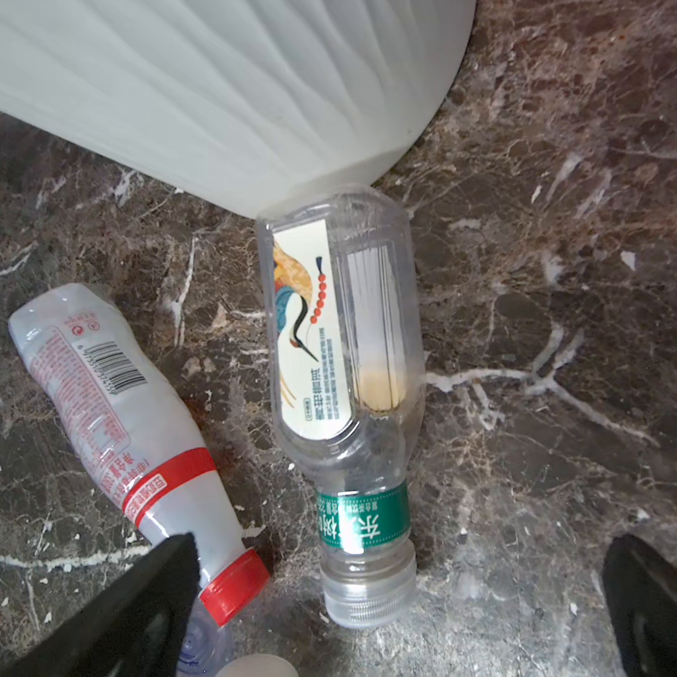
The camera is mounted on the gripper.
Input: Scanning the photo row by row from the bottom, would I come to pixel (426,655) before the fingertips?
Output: Yes.
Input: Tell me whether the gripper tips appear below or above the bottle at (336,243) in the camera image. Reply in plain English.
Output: The gripper tips appear below the bottle at (336,243) in the camera image.
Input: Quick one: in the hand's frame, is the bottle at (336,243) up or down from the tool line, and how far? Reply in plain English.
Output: The up/down move of the end effector in its own frame that lines it up with the bottle at (336,243) is 1.7 in up.
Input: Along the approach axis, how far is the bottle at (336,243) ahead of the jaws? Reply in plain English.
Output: Ignoring sideways offset, the bottle at (336,243) is ahead of the fingertips along the gripper's pointing direction by 3.5 in.
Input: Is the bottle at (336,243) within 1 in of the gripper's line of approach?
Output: No
